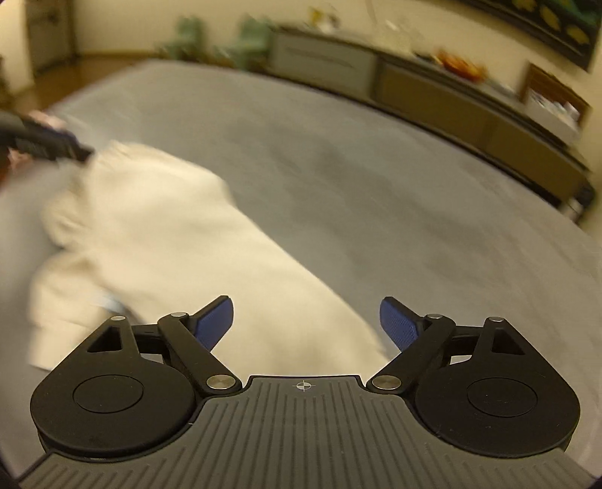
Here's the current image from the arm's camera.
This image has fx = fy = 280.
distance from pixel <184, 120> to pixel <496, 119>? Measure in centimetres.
115.6 cm.
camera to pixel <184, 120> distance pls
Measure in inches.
15.5 in.
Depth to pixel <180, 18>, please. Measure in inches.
63.1 in.
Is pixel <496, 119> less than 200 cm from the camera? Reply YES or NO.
YES.
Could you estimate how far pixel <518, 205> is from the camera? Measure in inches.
13.1 in.
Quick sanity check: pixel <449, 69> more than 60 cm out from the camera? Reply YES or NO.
YES.
